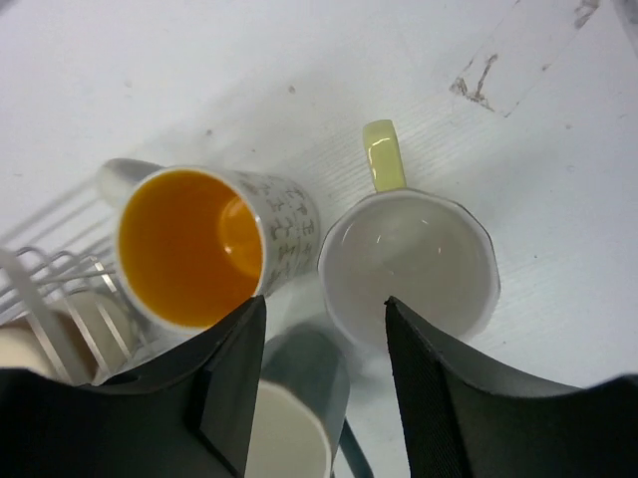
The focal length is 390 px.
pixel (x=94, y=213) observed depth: 344 mm
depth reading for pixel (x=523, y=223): 271 mm
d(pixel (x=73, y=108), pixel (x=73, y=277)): 148 mm
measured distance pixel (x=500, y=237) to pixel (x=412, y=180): 74 mm
